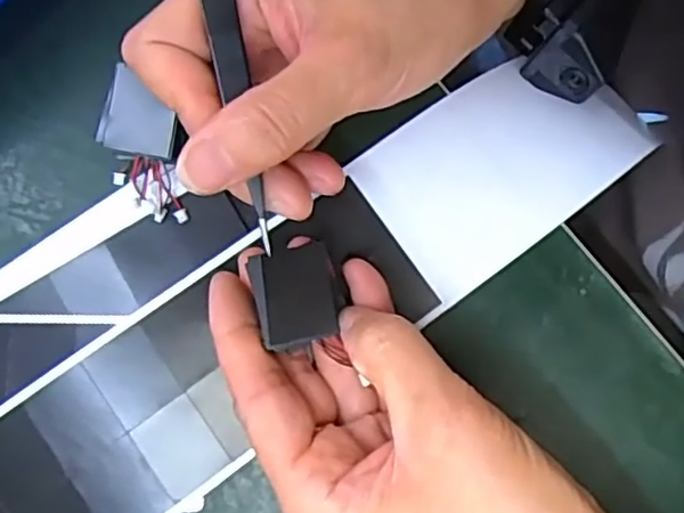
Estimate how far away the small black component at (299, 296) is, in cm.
23.7
